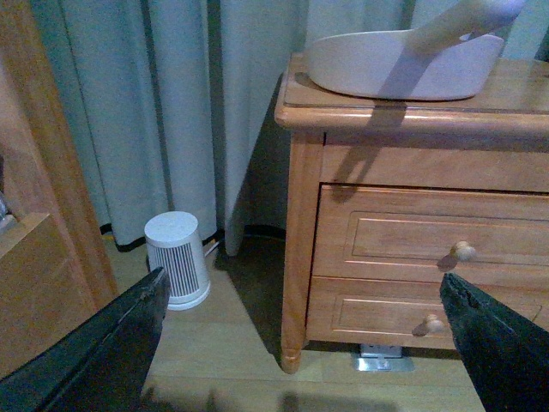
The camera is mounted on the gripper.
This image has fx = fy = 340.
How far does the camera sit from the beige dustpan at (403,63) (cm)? The camera is 34.9 centimetres from the beige dustpan at (403,63).
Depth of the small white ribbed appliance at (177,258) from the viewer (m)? Estimated at 0.707 metres.
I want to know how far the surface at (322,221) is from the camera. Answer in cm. 43.3 centimetres or so.
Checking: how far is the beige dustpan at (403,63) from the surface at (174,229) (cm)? The distance is about 53.9 centimetres.
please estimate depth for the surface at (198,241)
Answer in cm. The depth is 73.7 centimetres.
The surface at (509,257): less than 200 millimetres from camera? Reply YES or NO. NO.
